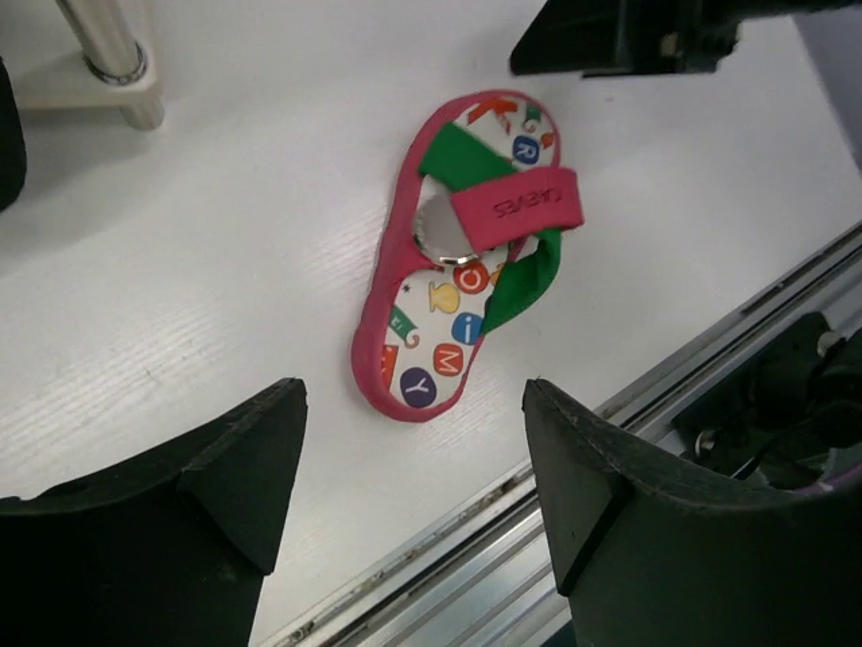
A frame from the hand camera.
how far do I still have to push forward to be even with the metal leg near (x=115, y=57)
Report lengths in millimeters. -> 194 millimeters
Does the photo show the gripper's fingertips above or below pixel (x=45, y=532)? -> above
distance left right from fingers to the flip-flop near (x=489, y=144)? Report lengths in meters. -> 0.046 meters right
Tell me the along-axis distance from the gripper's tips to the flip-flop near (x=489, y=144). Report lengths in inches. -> 10.3 inches
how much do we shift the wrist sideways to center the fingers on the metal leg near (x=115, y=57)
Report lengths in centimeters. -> 15.6 centimeters left
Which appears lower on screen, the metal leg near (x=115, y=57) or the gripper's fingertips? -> the gripper's fingertips
